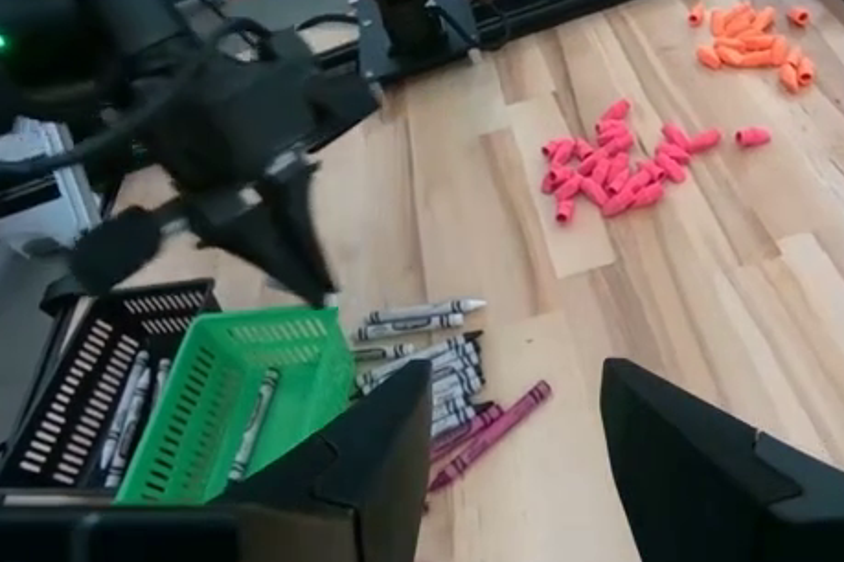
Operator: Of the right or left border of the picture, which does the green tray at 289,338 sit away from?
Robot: Right.
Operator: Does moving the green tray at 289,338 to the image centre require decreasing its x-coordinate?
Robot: No.
